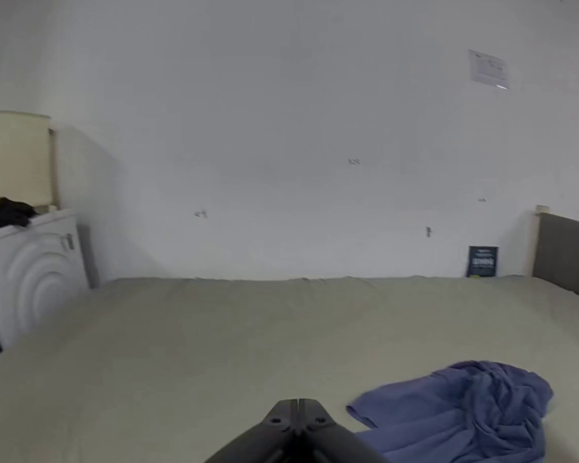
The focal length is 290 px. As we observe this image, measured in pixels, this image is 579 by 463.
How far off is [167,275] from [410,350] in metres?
1.09

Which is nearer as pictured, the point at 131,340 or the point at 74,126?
the point at 131,340

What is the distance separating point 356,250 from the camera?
120.6cm

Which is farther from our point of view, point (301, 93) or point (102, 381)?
point (301, 93)

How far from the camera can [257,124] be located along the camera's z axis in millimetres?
1137

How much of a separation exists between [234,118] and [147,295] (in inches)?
30.44

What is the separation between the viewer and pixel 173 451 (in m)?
0.33

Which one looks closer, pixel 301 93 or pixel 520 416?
pixel 520 416

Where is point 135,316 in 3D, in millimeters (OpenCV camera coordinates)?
(-482, 250, 796)

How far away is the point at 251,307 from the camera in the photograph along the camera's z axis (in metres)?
0.86

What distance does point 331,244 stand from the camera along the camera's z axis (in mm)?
1206

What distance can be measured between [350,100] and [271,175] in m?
0.45

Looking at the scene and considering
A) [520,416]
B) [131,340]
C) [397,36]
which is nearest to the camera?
[520,416]

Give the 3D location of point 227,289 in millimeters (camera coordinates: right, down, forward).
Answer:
(-224, 208, 1018)

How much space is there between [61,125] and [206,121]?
83.8cm

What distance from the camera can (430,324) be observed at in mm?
702

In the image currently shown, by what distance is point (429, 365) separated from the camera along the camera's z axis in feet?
1.72

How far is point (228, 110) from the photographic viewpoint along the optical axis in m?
1.13

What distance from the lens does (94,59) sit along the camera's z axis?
3.587 ft

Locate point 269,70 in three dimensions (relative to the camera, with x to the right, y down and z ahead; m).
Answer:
(-0.084, -0.671, 1.095)

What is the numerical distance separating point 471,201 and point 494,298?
49.0 centimetres

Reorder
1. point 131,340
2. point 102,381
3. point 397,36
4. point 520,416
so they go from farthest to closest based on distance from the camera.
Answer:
point 397,36 → point 131,340 → point 102,381 → point 520,416

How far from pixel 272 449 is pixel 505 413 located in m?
0.50
